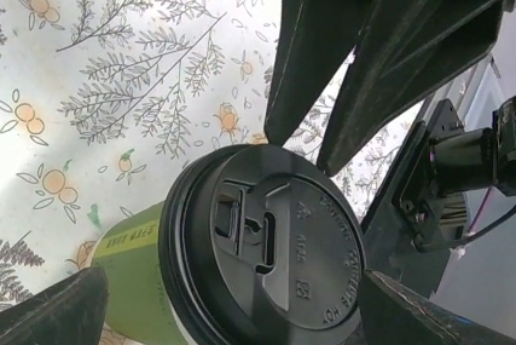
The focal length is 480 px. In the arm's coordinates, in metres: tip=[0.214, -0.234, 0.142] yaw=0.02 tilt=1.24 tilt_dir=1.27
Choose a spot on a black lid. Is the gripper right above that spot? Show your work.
Black lid: pixel (261, 246)
Spot straight below the gripper: (232, 280)
Offset right in the image ≈ 0.013 m
Offset up in the image ≈ 0.013 m
Image right, in the arm's axes = (cos(yaw), sin(yaw)) = (cos(0.02), sin(0.02)) = (1.000, 0.020)
Image up, in the arm's axes = (-sin(yaw), cos(yaw)) = (-0.020, 1.000)
Move = offset right * image right + offset up * image up = 0.013 * (1.000, 0.020) + 0.013 * (-0.020, 1.000) = (0.013, 0.013) m
Goal = tip + move = (0.214, -0.234) + (0.013, 0.013) = (0.227, -0.221) m
Distance to move = sqrt(0.013^2 + 0.013^2) = 0.018 m
Lined up (within 0.02 m)? 0.018 < 0.02, so yes
